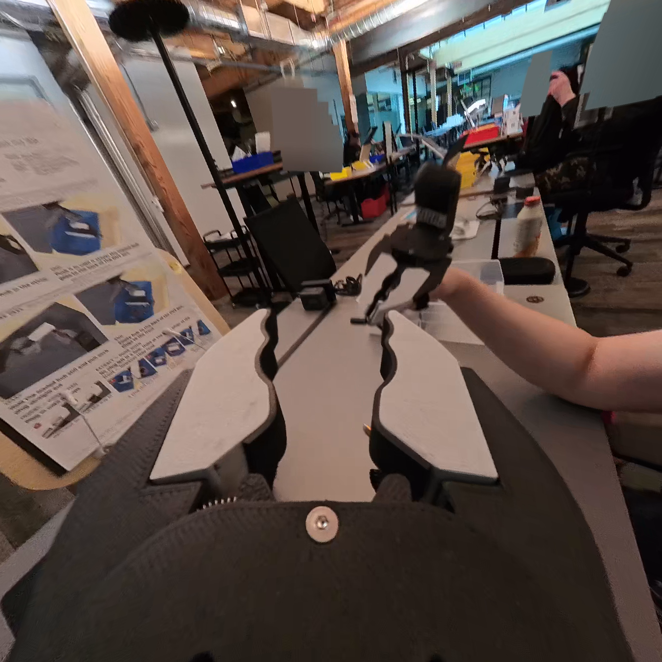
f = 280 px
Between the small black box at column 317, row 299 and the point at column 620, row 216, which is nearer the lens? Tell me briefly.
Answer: Going with the small black box at column 317, row 299.
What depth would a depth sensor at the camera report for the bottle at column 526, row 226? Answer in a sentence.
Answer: It's 84.3 cm away.
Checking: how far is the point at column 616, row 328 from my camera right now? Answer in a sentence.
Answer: The camera is 144.4 cm from the point at column 616, row 328.
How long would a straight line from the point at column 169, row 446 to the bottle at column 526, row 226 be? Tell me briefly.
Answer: About 105.9 cm, straight-line.
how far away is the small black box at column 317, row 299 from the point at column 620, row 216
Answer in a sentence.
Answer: It's about 326.8 cm.
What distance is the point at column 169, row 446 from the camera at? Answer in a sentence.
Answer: The camera is 6.7 cm from the point at column 169, row 446.
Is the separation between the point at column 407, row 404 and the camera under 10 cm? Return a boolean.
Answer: true
